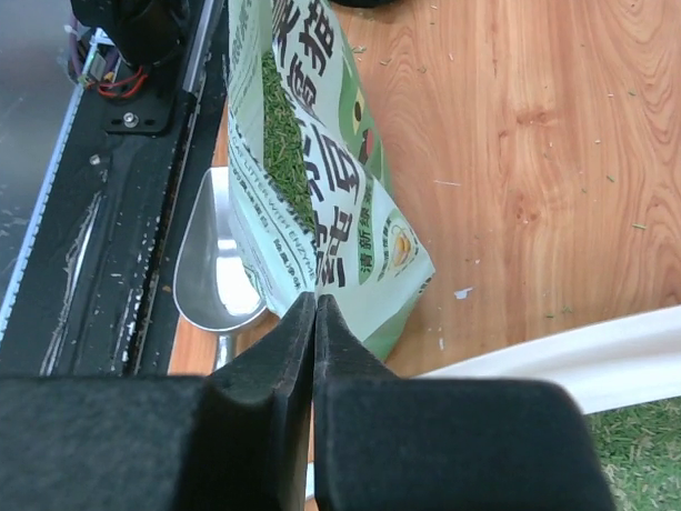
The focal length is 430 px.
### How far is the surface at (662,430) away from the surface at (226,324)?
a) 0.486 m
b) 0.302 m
b)

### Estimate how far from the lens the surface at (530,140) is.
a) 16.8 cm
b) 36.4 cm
b)

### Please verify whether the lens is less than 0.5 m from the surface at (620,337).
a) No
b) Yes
b)

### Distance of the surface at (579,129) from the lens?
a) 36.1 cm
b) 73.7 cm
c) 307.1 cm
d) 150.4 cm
a)

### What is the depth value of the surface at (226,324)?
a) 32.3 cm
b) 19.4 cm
a)

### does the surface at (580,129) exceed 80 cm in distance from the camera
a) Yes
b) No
b)

